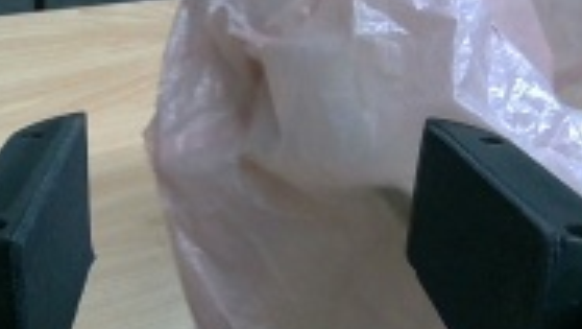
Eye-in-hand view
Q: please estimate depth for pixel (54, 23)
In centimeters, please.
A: 56.1 cm
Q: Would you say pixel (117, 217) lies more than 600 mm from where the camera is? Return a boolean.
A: False
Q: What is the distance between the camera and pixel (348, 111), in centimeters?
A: 15.4 cm
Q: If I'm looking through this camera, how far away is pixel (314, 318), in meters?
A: 0.179 m
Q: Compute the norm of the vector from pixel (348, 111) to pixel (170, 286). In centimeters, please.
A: 27.6 cm
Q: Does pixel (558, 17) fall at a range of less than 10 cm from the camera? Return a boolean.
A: False
